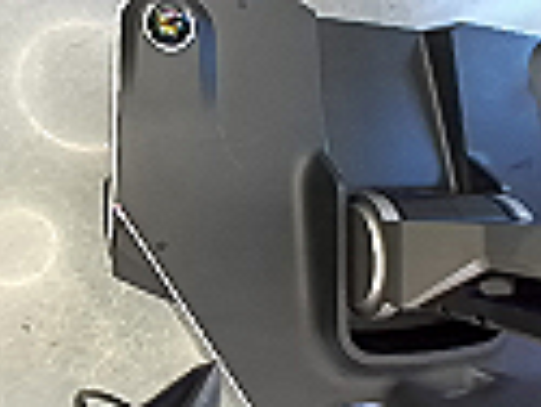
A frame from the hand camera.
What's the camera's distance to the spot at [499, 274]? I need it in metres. It's 0.300 m away.
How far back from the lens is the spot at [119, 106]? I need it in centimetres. It's about 39.7 cm away.
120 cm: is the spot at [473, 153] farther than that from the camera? no
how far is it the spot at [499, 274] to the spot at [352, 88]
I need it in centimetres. Straight line: 29.8 cm.
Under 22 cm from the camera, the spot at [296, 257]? no
